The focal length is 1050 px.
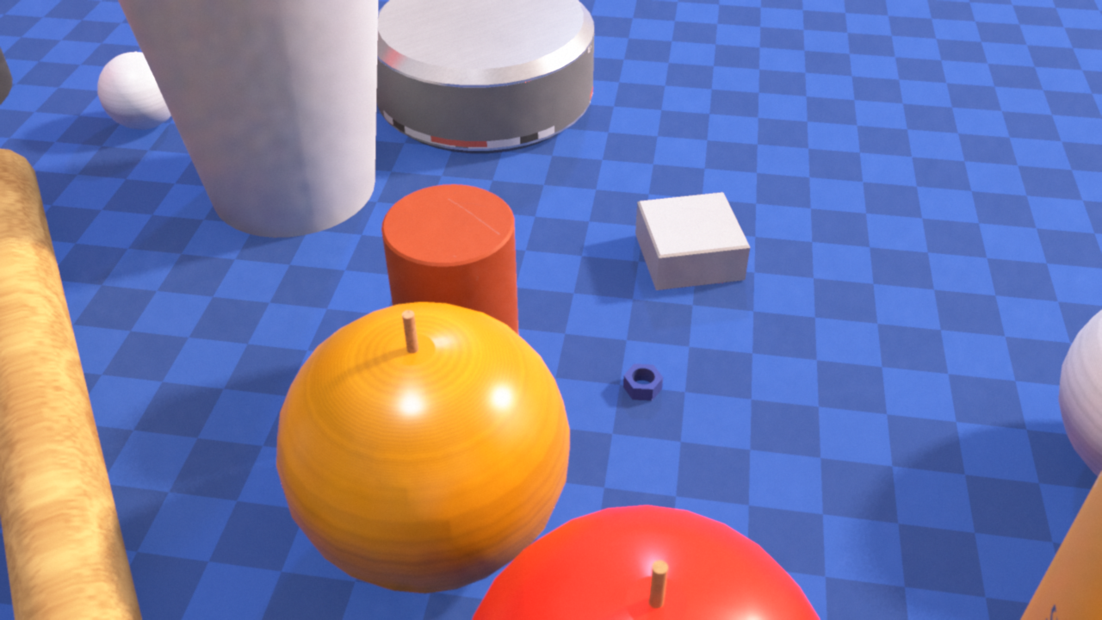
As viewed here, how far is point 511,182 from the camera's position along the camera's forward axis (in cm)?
37.5

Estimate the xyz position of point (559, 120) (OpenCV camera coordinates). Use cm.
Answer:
(0.3, -7.0, 38.8)

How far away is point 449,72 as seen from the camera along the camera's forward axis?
0.366 metres

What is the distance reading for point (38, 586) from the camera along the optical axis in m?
0.225

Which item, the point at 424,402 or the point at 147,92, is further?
the point at 147,92

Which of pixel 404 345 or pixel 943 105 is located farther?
pixel 943 105

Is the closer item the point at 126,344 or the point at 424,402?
the point at 424,402

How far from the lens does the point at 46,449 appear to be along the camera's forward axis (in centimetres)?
25.2

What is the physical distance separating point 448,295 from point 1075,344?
0.158 meters

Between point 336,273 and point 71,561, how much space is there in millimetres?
133

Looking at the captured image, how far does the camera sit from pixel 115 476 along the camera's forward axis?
0.911ft

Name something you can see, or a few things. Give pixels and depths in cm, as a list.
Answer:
- nut [646, 375]: 30.1 cm
- ball [132, 93]: 38.2 cm

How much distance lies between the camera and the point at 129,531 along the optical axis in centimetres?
26.5

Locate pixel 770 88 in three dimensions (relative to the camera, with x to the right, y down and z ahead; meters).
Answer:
(0.088, -0.089, 0.422)

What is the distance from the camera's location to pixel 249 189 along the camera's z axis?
336 millimetres

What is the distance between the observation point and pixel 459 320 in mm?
234

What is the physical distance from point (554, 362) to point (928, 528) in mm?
111

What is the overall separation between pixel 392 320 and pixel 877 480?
0.135 m
